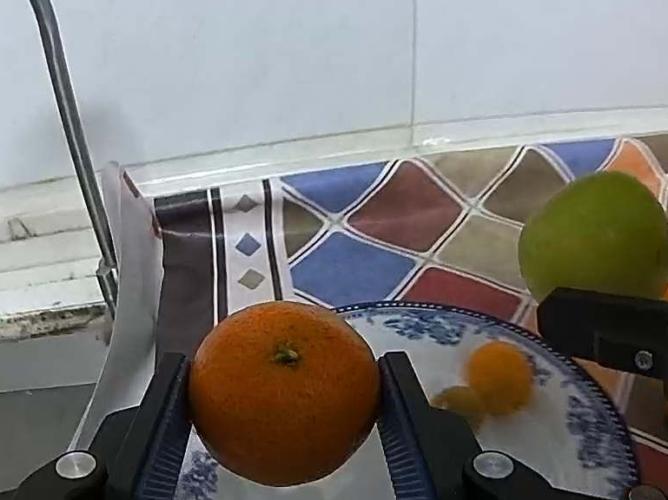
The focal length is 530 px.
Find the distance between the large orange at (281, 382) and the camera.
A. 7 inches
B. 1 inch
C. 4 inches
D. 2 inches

C.

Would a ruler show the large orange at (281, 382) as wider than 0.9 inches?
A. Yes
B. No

A.

